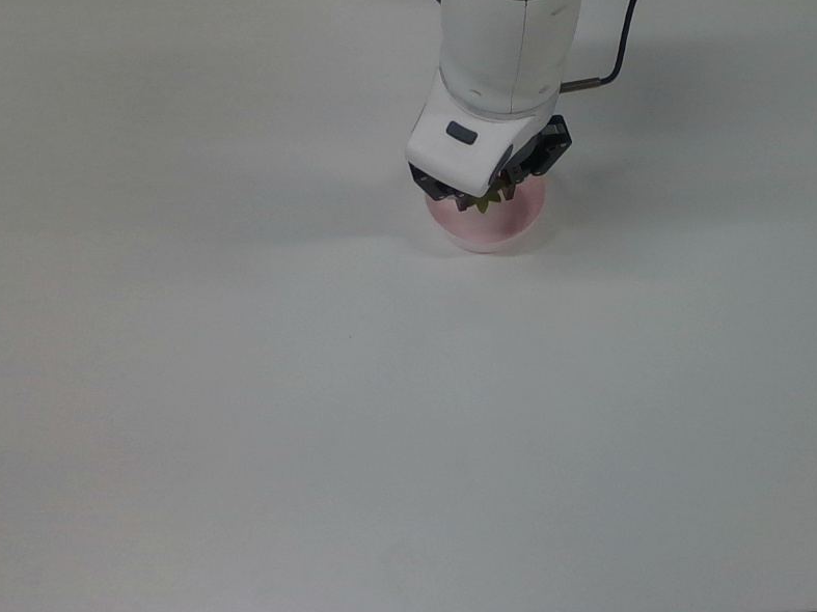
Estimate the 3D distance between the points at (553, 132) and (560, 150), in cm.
2.0
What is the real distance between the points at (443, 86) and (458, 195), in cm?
17.7
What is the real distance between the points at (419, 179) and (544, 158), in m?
0.112
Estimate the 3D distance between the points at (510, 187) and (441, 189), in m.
0.072
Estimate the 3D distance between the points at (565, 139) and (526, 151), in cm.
7.1
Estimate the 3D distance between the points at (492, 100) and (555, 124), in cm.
17.3
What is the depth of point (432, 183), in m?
0.757
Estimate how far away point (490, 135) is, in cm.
62.6
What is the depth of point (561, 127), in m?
0.766
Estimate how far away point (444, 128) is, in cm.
62.9
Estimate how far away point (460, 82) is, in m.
0.606
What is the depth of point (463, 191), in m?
0.630
